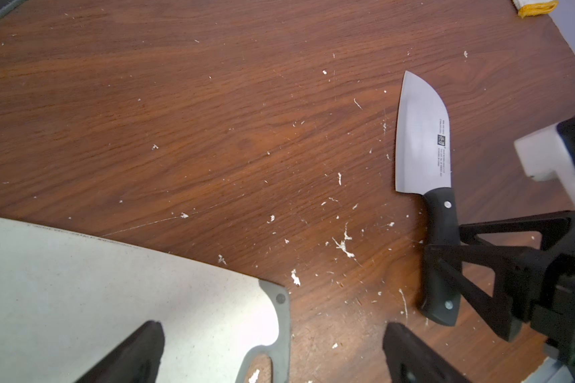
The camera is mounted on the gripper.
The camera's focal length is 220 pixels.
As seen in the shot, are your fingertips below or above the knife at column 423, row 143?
Below.
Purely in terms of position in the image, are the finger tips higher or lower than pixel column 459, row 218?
Lower.
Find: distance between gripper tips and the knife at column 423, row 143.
Approximately 26.5 cm.
